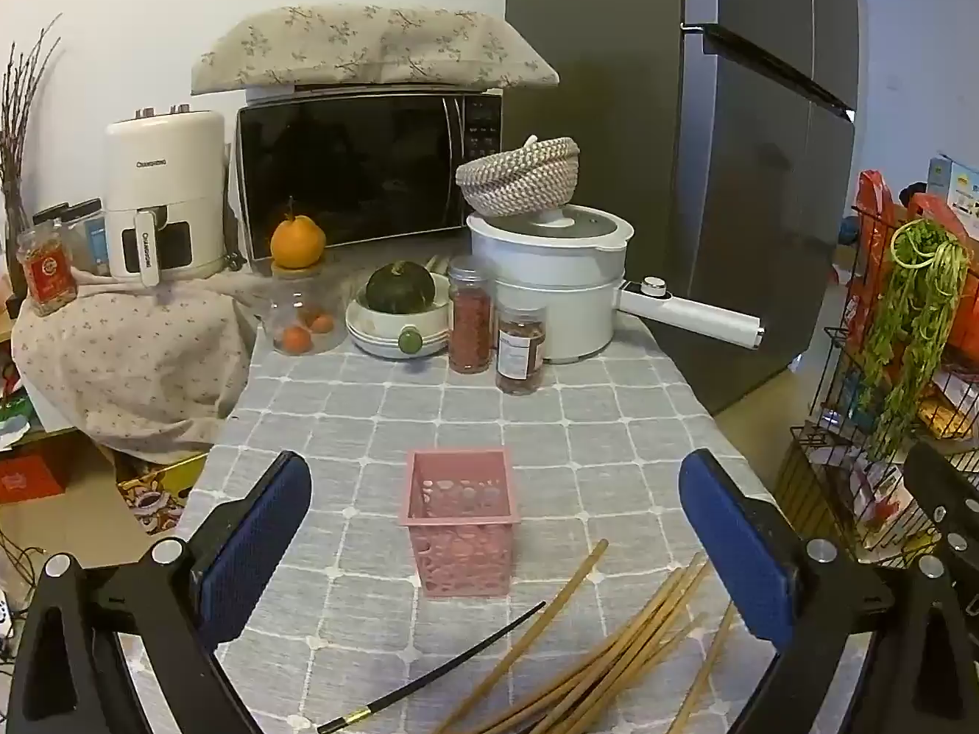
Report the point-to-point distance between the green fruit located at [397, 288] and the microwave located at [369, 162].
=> 23.0 centimetres
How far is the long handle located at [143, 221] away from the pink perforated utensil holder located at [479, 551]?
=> 66.1 centimetres
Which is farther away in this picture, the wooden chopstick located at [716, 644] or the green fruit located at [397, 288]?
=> the green fruit
